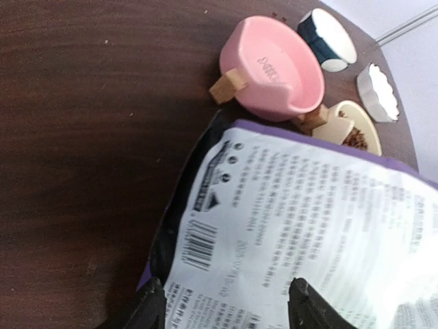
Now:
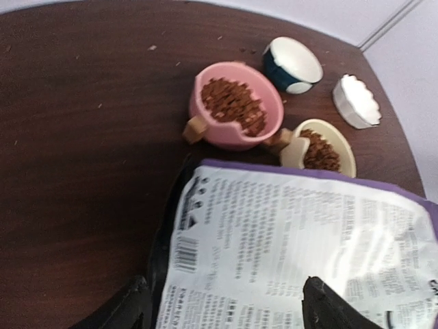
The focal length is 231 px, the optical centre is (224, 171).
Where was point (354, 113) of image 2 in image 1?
[378, 104]
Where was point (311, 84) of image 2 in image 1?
[347, 64]
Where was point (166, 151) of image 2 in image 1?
[186, 107]
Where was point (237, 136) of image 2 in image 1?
[286, 99]
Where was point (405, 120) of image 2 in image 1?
[412, 123]
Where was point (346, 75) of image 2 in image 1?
[372, 64]
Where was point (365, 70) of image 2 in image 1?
[383, 65]
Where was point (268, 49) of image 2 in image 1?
[308, 17]
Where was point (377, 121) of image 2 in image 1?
[396, 117]
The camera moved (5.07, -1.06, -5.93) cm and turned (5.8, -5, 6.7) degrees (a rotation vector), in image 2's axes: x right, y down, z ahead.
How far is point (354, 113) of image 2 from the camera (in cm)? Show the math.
Same point in image 1: (378, 104)
Lens distortion: too large to triangulate
Depth by eye ~ 42.2 cm
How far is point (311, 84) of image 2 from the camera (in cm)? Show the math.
Same point in image 1: (347, 64)
Lens distortion: too large to triangulate
Depth by eye ~ 35.4 cm
